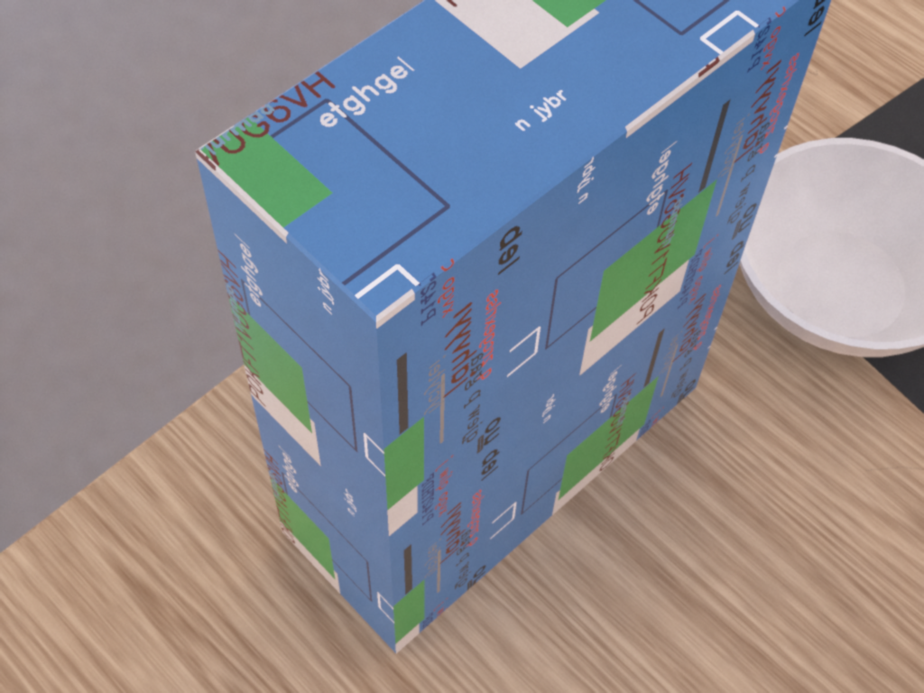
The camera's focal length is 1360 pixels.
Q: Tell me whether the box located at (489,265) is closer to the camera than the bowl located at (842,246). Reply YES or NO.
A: YES
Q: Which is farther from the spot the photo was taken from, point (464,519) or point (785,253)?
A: point (785,253)
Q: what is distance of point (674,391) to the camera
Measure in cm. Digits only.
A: 49.5
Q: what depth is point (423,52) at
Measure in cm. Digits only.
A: 31.5
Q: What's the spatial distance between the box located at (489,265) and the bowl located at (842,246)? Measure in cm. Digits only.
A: 28.8
